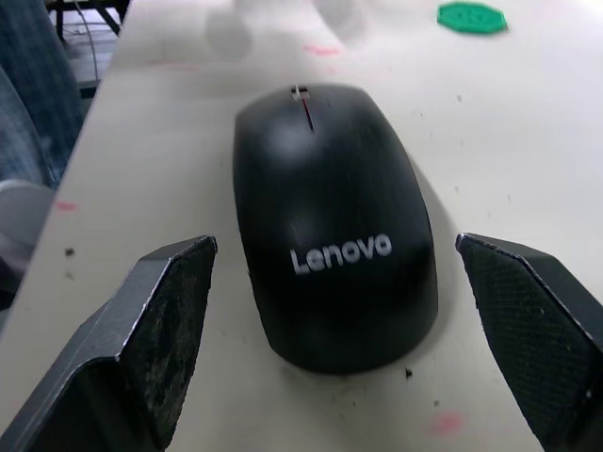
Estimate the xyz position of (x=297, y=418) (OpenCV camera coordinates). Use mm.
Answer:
(-1, 56, 103)

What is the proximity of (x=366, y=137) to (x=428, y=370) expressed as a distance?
79 mm

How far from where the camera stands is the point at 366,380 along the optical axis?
111 millimetres

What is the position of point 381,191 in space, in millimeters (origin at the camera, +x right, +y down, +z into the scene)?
(24, -9, 114)

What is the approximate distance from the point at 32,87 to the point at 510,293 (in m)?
0.927

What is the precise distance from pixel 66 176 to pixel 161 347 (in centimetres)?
14.3

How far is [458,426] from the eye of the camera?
0.103 metres

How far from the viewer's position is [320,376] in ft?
0.365

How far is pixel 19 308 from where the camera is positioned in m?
0.128

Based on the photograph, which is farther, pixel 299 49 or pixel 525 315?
pixel 299 49

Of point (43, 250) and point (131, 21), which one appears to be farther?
point (131, 21)

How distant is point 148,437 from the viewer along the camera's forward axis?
0.063m

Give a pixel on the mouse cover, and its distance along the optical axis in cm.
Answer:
(330, 234), 10.3 cm

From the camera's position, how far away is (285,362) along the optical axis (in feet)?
0.372

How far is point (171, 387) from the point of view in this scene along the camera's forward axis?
0.069m

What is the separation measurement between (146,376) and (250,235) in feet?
0.191

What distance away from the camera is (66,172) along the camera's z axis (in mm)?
174

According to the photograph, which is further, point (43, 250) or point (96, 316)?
point (43, 250)
